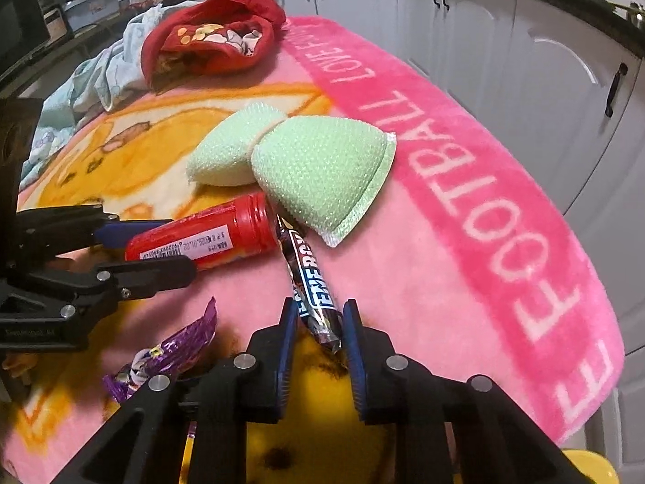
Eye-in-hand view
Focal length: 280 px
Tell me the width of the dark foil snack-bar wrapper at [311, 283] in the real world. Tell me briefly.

That'd be about 1.4 cm.

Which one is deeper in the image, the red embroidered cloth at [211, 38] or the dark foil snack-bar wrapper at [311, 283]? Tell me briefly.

I think the red embroidered cloth.

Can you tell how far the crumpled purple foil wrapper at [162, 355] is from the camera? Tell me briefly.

Somewhere near 9.7 cm.

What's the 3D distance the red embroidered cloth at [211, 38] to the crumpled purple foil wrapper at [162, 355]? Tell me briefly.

My estimate is 31.9 cm.

